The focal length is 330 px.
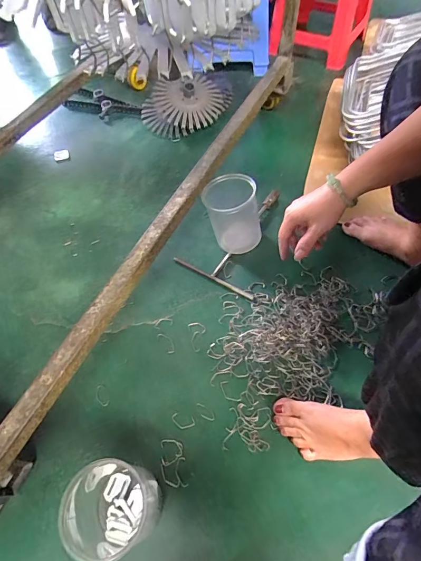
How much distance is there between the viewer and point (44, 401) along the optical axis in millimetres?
438

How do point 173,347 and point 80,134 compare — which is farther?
point 80,134

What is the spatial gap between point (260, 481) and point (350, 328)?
31.2 cm

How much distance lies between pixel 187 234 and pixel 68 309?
302 millimetres

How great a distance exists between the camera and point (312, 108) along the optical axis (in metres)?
1.099

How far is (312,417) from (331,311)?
8.30 inches

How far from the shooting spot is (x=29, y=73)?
1.208m

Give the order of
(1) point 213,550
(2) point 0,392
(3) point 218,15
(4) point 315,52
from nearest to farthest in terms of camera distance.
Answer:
(3) point 218,15 → (1) point 213,550 → (2) point 0,392 → (4) point 315,52

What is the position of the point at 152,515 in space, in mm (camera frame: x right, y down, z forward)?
(-83, 337, 478)

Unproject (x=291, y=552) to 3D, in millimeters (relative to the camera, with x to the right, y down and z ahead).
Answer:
(110, 371, 456)

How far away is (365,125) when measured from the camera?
76.9 centimetres

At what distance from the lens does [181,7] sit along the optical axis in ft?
0.903

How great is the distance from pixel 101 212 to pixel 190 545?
69.2 cm

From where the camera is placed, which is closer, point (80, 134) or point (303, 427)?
point (303, 427)

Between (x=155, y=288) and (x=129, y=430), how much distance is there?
0.272 metres

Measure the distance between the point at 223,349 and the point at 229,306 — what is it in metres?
0.093

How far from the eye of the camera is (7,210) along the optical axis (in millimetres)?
861

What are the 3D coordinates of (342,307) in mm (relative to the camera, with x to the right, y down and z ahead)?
(257, 52, 654)

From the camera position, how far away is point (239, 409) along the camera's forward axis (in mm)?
563

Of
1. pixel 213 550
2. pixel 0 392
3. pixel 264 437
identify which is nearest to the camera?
pixel 213 550

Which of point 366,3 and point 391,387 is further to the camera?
point 366,3

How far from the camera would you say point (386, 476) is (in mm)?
483

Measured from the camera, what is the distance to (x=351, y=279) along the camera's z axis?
692 mm
